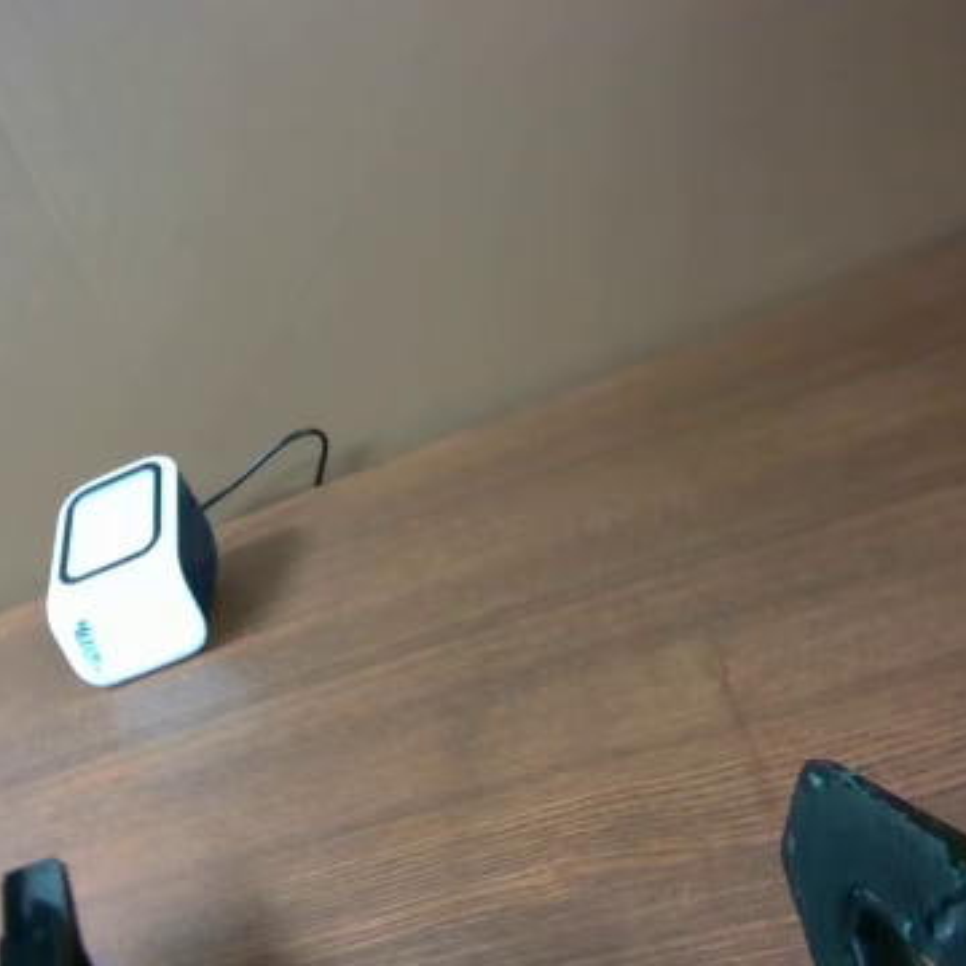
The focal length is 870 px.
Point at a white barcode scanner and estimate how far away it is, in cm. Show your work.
Position in the image: (135, 538)
Edge pixels: (46, 605), (213, 538)
Apparent size = √((213 - 46)² + (605 - 538)²) = 180 px
Real size ≈ 10.9 cm
Distance = focal length × real size / apparent size = 870 × 10.9 / 180 = 52.7 cm
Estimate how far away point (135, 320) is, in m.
0.618
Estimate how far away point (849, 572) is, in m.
0.349
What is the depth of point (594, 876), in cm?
28.3
